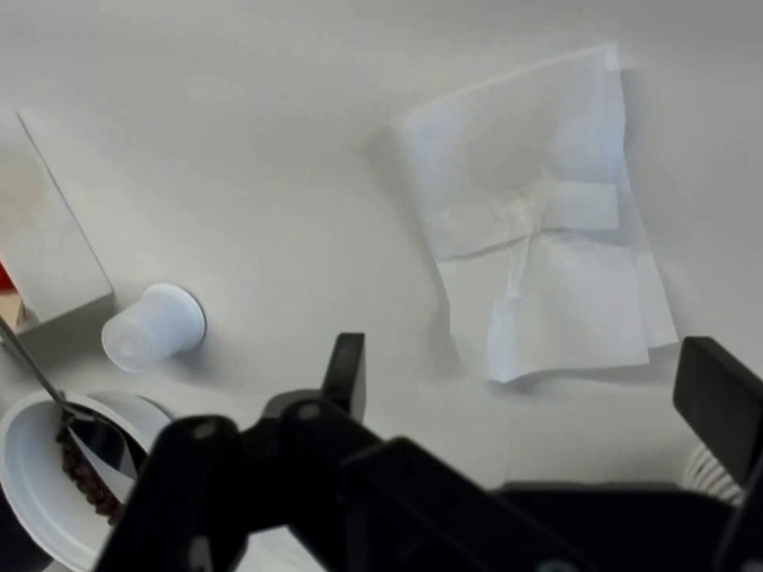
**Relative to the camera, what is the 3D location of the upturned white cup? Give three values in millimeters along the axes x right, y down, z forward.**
(-158, 24, 363)

